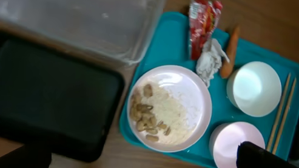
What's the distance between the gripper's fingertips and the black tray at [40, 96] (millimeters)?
371 millimeters

